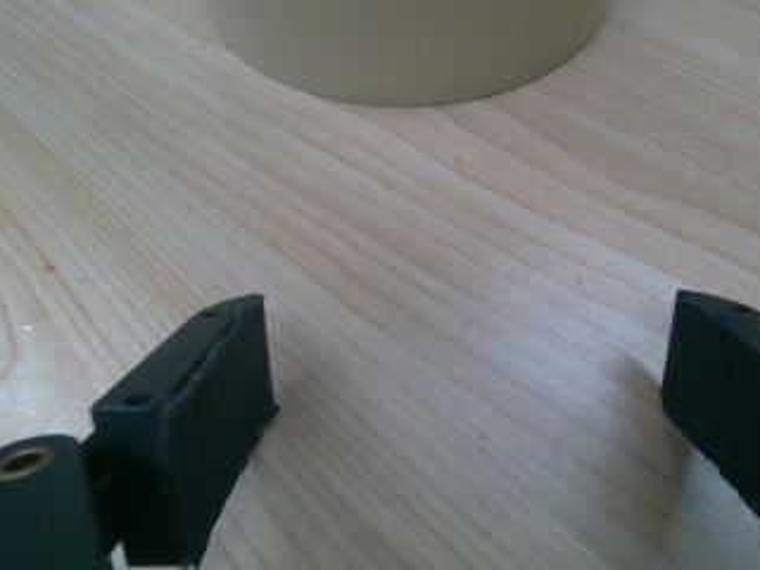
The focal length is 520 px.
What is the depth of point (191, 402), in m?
0.061
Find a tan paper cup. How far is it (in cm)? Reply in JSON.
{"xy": [378, 53], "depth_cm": 12.9}
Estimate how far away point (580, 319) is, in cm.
11.0
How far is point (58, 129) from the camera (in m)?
0.137
